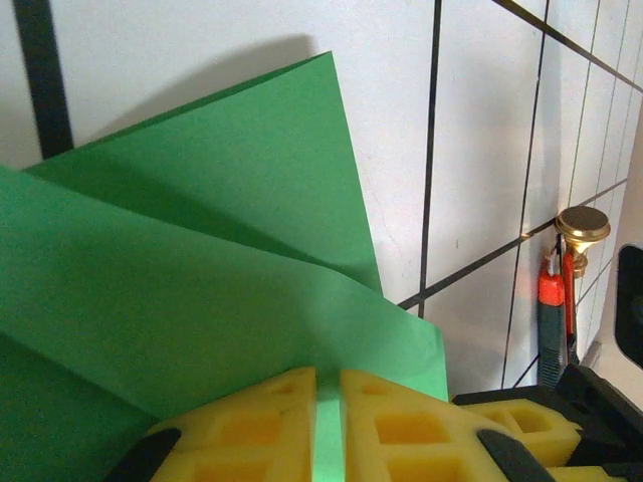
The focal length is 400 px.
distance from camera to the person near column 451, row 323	No person visible
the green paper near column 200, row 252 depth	66mm
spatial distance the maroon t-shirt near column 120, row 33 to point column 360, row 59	Not found
